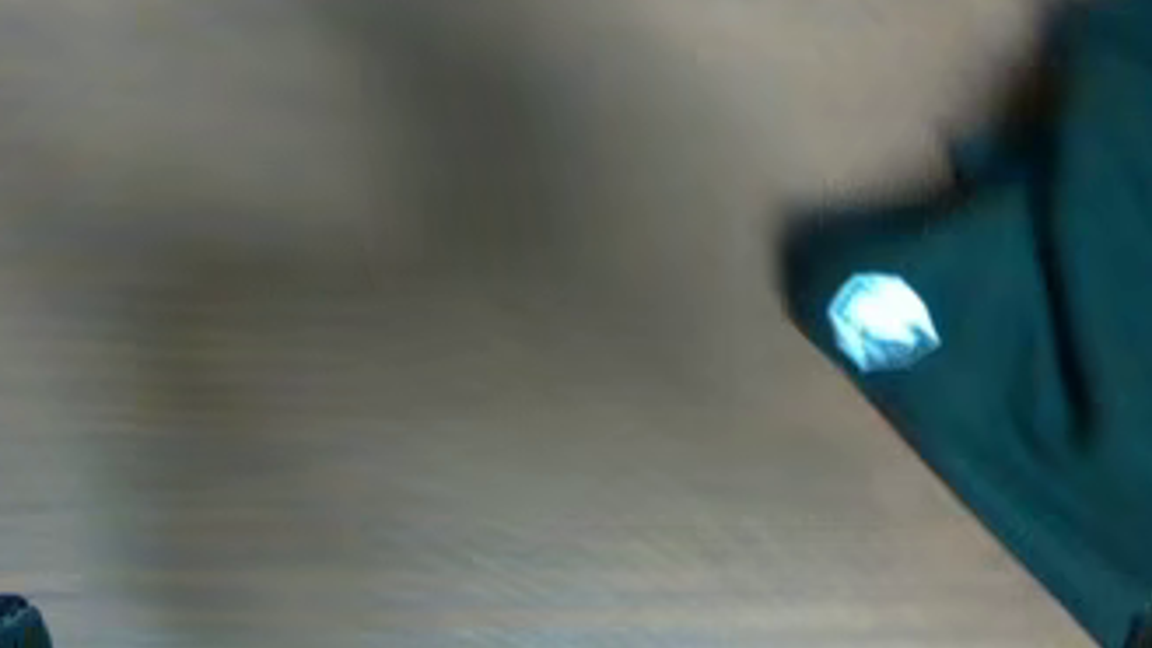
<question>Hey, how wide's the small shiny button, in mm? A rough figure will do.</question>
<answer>That'd be about 20 mm.</answer>
